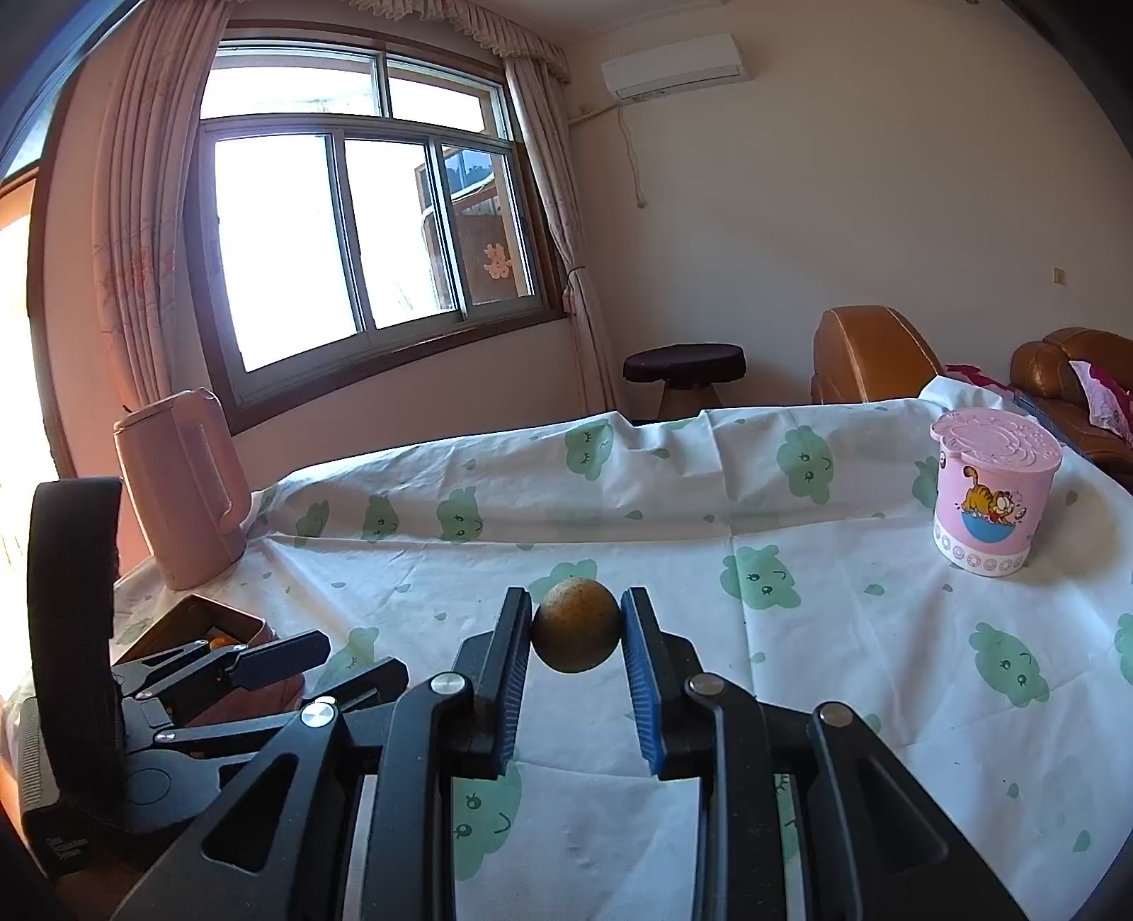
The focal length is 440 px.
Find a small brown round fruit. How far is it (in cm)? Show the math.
Pixel: (576, 628)
Edges: (540, 605), (614, 648)
Apparent size = √((614 - 540)² + (648 - 605)²) = 86 px
True size ≈ 2.3 cm
Distance = focal length · true size / apparent size = 440 · 2.3 / 86 = 11.8 cm
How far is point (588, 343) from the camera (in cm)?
223.1
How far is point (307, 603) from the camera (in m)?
0.30
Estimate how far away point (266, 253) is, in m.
0.99
